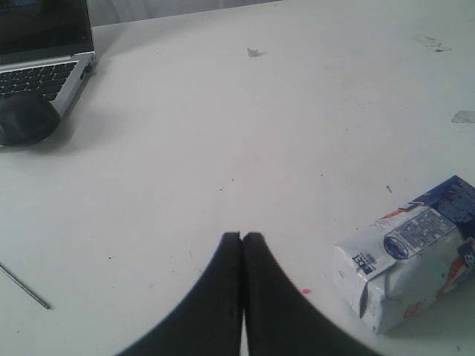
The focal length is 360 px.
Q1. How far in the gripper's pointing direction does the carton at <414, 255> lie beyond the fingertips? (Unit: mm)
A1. 62 mm

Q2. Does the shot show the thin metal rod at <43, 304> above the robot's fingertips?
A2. no

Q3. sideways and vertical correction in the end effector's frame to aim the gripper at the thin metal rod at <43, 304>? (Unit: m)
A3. left: 0.140 m, down: 0.116 m

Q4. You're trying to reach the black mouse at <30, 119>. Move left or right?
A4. left

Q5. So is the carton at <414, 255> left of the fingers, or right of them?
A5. right

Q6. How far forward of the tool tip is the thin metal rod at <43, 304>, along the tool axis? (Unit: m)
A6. 0.110 m

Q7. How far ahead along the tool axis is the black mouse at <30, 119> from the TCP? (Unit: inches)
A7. 11.2 in

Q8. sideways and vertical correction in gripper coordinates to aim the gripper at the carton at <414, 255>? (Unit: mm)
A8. right: 91 mm, down: 41 mm

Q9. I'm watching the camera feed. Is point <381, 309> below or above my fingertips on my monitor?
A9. below

